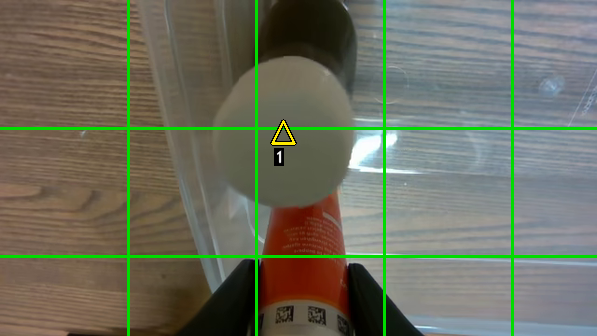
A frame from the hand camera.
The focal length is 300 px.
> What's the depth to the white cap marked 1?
approximately 5.5cm
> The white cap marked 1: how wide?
approximately 2.6cm
